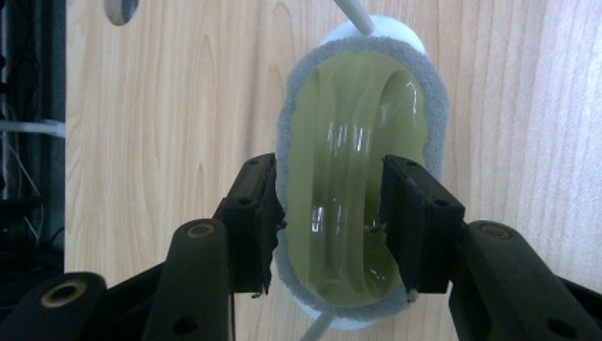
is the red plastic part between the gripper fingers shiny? It's shiny, but it's yellow-green rather than red.
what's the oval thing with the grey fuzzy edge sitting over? a light wood surface
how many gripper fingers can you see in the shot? There are two gripper fingers.
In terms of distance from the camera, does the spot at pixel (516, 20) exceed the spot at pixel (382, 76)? yes
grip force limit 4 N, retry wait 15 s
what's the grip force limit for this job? The grip force limit is 4 N.
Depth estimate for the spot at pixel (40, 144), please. 167.8 centimetres
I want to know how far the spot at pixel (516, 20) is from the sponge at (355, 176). 12.7 centimetres
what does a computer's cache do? It keeps frequently used data close by so it can be accessed faster.
